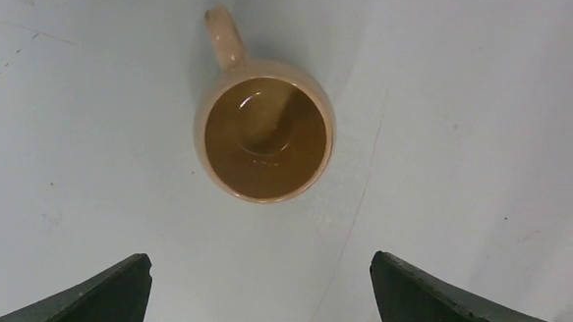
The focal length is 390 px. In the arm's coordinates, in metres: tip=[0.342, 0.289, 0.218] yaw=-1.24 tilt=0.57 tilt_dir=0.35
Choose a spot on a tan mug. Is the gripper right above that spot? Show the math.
Tan mug: at (263, 120)
Spot straight below the gripper: (263, 181)
Error right in the picture ≈ 0.000 m
Error up in the picture ≈ 0.039 m
Picture right, in the arm's axes = (cos(yaw), sin(yaw)) = (cos(-1.24), sin(-1.24)) = (0.325, -0.946)
Picture up, in the arm's axes = (-sin(yaw), cos(yaw)) = (0.946, 0.325)
Move = error right * picture right + error up * picture up = 0.000 * (0.325, -0.946) + 0.039 * (0.946, 0.325) = (0.037, 0.013) m
Goal = tip + move = (0.342, 0.289) + (0.037, 0.013) = (0.379, 0.302) m
Distance to move = sqrt(0.037^2 + 0.013^2) = 0.039 m
Lined up (within 0.02 m)? 0.039 >= 0.02, so no
